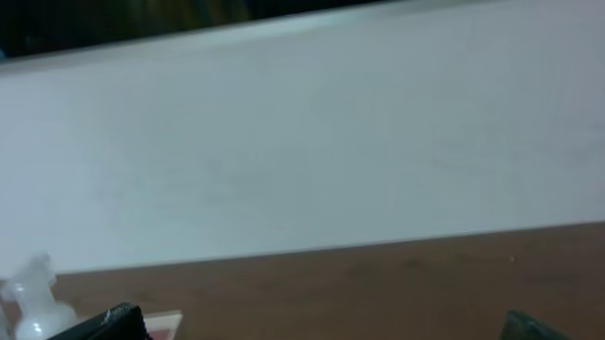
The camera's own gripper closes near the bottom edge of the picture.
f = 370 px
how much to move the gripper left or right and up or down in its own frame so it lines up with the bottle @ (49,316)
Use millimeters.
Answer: Left 217mm; down 135mm
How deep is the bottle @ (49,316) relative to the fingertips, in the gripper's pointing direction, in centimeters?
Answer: About 15.7cm
